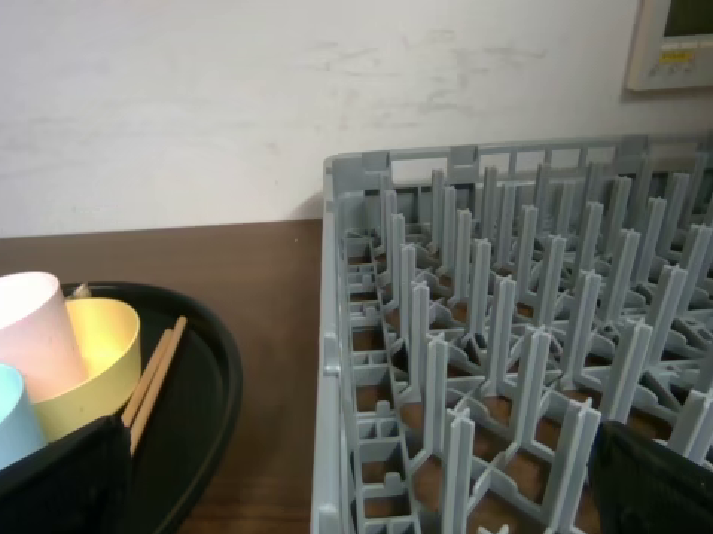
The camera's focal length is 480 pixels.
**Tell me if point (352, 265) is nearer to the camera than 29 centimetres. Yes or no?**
no

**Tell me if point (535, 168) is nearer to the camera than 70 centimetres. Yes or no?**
yes

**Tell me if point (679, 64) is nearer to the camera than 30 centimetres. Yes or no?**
no

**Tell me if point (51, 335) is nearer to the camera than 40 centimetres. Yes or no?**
yes

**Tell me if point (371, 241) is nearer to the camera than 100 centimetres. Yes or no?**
yes

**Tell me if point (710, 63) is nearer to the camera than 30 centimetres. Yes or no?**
no

